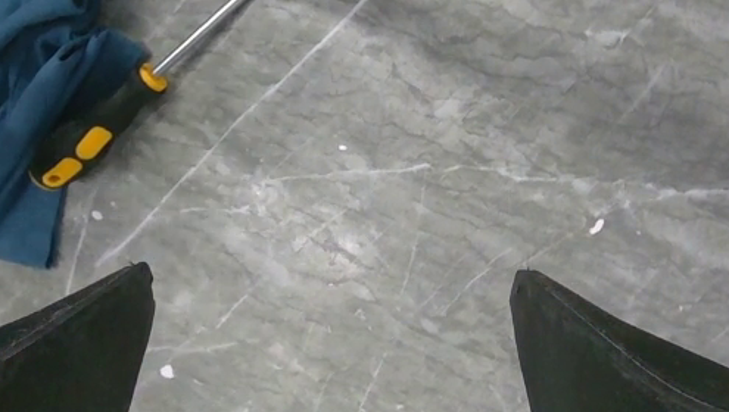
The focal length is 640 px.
<question>I'm checking: pixel column 498, row 290 further than 0.1 m from the camera?</question>
<answer>Yes</answer>
<question>Could you estimate how far pixel column 329, row 271 is from the camera?</question>
<answer>Approximately 0.344 m.</answer>
<question>In this image, which is closer: pixel column 604, row 231 or pixel column 240, row 411?</question>
<answer>Going with pixel column 604, row 231.</answer>
<question>Let me know the depth of pixel column 258, row 43.</question>
<answer>Roughly 0.341 m from the viewpoint.</answer>
